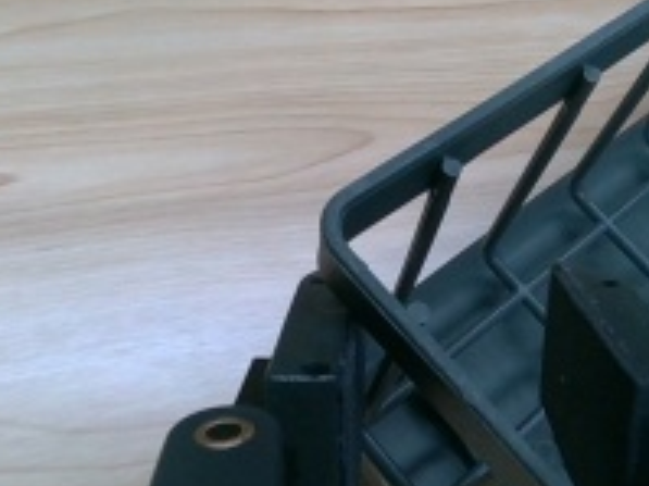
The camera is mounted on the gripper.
The Euclidean distance from the surface at (60, 259) to the surface at (285, 138) measures 2.7 inches.
Straight-line distance, the surface at (533, 44) to the surface at (546, 14): 0.6 inches.
Of the surface at (119, 406) and the surface at (21, 177), the lower depth value goes to the surface at (119, 406).
In this image, the depth of the surface at (533, 44) is roughly 9.3 inches.
The surface at (285, 138) is at a depth of 8.3 inches.
